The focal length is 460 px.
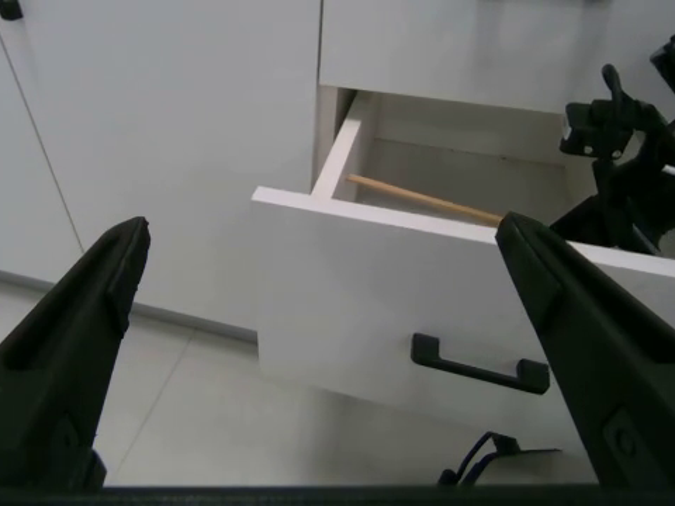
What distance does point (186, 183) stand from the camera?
0.582 metres

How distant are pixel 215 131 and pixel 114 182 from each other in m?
0.181

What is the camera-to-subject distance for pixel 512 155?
710 millimetres

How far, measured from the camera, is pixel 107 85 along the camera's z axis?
0.515 meters

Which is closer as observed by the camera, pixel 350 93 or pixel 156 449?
pixel 350 93

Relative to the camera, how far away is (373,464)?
27.41 inches

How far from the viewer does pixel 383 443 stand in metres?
0.718

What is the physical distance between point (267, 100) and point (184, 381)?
1.634 feet

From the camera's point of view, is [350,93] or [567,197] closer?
[350,93]

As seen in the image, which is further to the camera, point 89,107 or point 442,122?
point 442,122

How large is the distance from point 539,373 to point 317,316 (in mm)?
177

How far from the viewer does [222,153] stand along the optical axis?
21.53 inches

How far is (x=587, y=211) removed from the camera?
1.348ft

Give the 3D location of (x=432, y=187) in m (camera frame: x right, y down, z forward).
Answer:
(0.129, -0.091, 0.660)

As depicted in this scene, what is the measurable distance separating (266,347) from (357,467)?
0.363m

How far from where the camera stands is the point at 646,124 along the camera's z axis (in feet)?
1.185

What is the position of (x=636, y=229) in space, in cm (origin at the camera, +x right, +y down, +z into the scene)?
(23.1, -1.8, 38.3)
